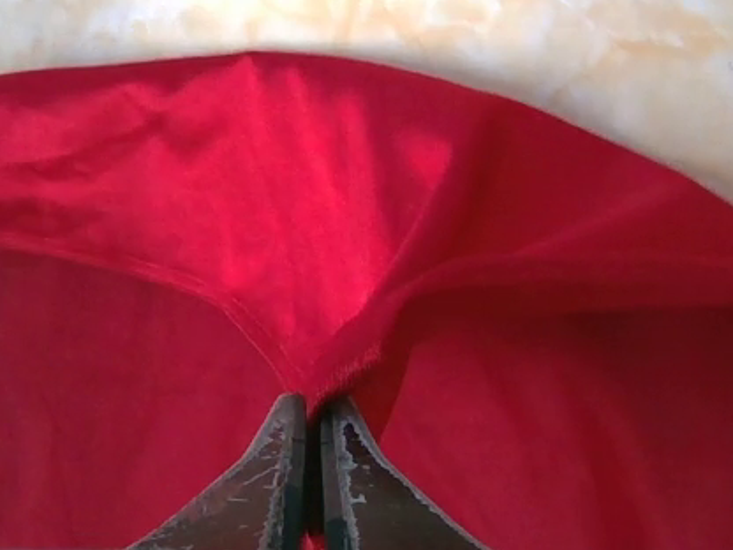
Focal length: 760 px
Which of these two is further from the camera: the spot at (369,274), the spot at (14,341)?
The spot at (14,341)

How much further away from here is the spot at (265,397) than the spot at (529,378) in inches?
~3.1 in

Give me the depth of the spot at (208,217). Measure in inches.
~12.3 in

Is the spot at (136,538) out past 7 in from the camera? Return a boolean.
True

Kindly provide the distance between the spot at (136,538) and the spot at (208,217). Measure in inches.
~6.6 in

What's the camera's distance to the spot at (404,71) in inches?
~10.2 in

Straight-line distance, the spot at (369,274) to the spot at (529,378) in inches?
~2.6 in

